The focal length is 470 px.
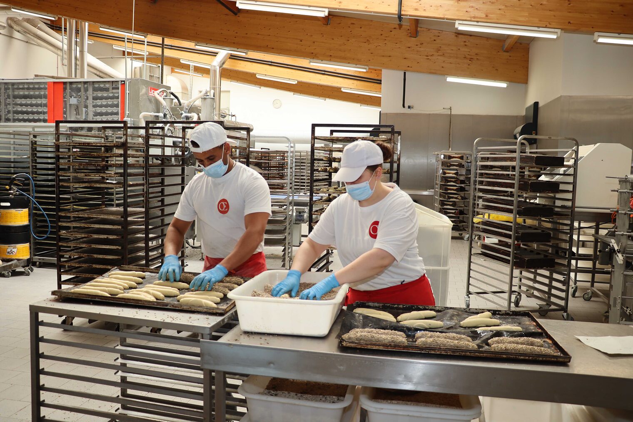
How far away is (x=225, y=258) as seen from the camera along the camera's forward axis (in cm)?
256

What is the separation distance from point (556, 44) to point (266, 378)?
26.4ft

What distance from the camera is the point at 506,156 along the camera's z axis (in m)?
4.97

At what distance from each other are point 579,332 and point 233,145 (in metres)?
4.19

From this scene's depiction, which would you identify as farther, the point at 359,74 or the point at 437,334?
the point at 359,74

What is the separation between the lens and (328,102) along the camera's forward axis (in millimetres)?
16297

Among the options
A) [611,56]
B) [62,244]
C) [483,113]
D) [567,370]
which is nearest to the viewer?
[567,370]

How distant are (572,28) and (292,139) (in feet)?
28.1

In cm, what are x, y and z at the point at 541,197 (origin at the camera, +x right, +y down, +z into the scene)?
(240, -14, 505)

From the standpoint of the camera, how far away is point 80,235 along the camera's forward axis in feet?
13.6

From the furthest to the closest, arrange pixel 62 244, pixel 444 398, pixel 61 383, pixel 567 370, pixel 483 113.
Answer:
pixel 483 113, pixel 62 244, pixel 61 383, pixel 444 398, pixel 567 370

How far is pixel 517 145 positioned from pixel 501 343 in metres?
3.44

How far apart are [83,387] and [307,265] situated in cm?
196

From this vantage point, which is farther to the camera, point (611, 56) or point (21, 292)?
point (611, 56)

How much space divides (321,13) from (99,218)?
404 centimetres

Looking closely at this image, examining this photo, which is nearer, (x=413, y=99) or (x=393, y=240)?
(x=393, y=240)

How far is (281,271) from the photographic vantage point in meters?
2.22

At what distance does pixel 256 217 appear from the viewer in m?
2.70

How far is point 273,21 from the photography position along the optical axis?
834 centimetres

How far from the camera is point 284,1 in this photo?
21.4 feet

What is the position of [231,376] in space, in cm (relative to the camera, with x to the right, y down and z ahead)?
(-44, 87, 247)

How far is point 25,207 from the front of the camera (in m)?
6.09

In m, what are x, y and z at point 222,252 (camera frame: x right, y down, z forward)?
(-0.58, 0.25, 2.91)
